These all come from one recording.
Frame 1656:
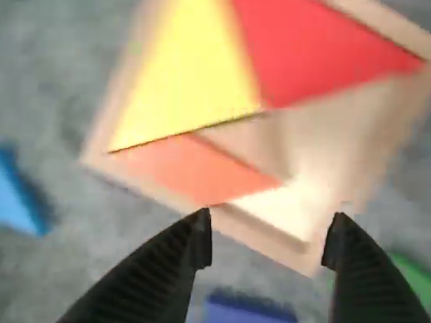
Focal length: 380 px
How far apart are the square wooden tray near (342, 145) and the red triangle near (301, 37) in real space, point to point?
5.3 cm
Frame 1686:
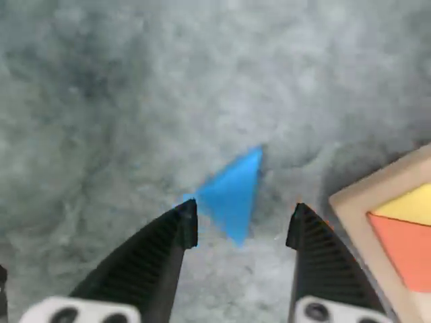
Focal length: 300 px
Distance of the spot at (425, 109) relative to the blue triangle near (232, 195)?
8.9 cm
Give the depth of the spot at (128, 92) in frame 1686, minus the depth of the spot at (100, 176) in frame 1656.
-5.6 cm
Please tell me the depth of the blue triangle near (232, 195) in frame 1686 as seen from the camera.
14.1 cm
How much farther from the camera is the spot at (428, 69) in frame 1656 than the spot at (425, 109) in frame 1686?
2.8 cm
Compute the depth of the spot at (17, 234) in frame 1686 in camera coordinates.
15.7 cm
